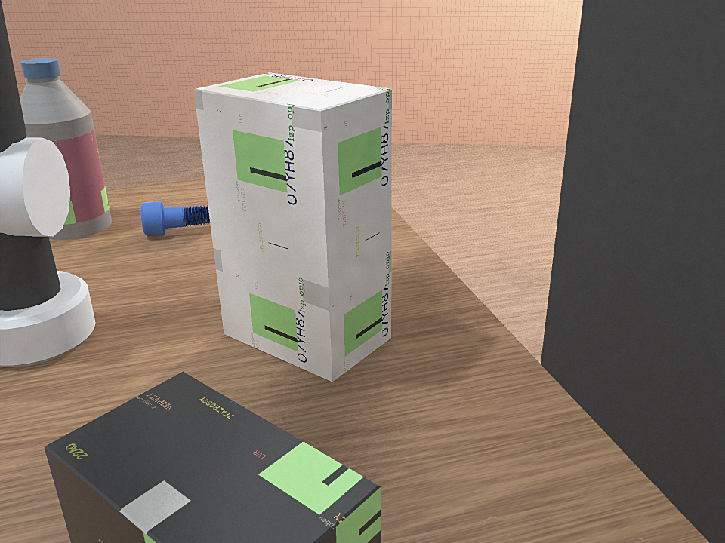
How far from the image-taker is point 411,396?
0.412 m

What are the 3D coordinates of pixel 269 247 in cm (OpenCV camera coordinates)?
(-5.6, -1.4, 41.5)

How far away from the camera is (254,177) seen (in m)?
0.400

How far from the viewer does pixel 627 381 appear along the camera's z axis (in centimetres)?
86.4

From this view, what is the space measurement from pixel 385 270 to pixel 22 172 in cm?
22.5

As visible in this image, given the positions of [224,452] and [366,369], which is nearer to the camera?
[224,452]

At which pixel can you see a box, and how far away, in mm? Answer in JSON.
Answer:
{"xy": [300, 215], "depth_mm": 388}

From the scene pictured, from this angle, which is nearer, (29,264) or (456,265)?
(29,264)

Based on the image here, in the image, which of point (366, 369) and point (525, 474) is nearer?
point (525, 474)

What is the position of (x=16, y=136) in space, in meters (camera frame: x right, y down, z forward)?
(-0.209, -0.081, 0.413)

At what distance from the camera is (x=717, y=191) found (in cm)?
67.7

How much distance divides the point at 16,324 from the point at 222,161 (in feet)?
0.551

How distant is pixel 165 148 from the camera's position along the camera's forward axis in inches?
123.45

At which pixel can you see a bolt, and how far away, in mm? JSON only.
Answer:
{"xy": [171, 217], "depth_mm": 630}

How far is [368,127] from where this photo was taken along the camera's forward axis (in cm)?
38.7

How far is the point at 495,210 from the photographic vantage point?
2.362 metres

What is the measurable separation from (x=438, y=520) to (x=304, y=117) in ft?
0.697

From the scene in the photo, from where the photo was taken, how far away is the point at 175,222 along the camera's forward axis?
0.633 meters

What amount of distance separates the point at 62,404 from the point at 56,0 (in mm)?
3237
